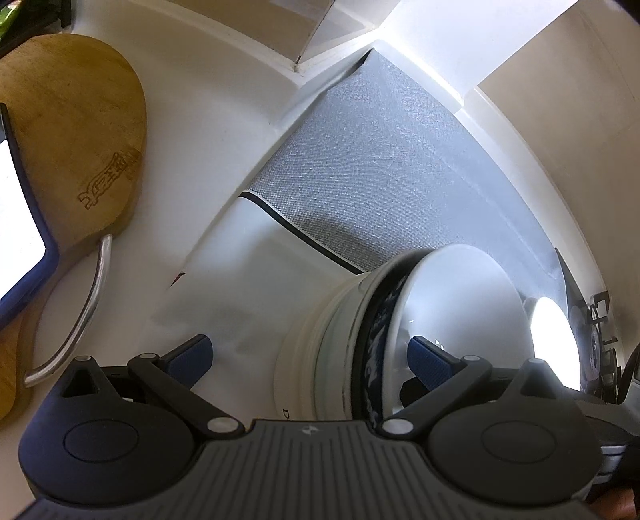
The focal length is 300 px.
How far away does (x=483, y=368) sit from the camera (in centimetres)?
7.8

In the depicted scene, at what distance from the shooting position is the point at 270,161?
0.661ft

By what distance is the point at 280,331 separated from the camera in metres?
0.172

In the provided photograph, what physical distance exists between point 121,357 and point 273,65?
210mm

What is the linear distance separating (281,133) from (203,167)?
0.231 feet

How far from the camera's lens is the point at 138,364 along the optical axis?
3.22 inches

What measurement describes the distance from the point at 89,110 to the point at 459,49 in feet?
1.300

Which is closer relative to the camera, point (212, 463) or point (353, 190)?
point (212, 463)

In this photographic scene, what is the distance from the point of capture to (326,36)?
7.07 inches

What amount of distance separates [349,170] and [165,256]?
0.159 meters

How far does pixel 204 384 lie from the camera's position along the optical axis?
143 millimetres

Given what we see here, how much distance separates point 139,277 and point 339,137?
19.4 cm

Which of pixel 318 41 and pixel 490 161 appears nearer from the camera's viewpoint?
pixel 318 41

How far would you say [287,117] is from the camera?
0.224 m

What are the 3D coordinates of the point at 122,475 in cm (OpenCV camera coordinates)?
(-3.7, 4.1, 3.7)

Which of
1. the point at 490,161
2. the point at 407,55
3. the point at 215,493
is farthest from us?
the point at 490,161

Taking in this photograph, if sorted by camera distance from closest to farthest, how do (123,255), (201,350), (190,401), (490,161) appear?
1. (190,401)
2. (201,350)
3. (123,255)
4. (490,161)

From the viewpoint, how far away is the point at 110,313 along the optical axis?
0.439ft

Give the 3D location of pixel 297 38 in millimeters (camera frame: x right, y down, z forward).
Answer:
(-12, -154, 163)

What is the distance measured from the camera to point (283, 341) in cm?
16.9

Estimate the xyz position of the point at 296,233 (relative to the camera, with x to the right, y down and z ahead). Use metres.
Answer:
(-0.012, -0.019, 0.196)

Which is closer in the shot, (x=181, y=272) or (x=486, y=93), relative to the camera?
(x=181, y=272)

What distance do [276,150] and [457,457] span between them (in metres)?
0.215
